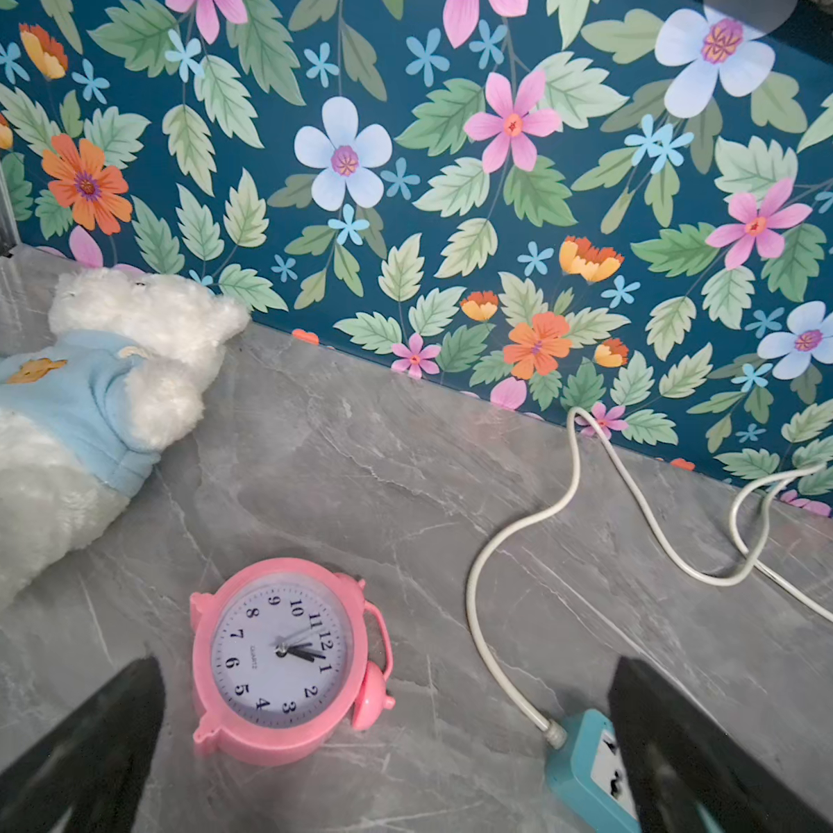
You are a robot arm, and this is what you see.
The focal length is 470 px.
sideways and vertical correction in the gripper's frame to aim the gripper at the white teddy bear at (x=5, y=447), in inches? left: 8.4 in, down: 1.6 in
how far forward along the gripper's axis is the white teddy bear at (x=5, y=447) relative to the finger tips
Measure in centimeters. 15.9 cm
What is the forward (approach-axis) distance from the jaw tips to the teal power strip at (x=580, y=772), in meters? 0.105 m
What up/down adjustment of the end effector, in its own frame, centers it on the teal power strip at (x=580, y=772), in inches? down: 9.1 in
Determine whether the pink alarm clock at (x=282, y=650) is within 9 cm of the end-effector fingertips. no
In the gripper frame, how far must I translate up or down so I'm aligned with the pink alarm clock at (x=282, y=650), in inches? down: 6.1 in
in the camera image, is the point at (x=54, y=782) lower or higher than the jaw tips lower
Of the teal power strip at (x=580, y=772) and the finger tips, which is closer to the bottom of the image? the teal power strip at (x=580, y=772)
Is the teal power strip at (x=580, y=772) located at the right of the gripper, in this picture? yes
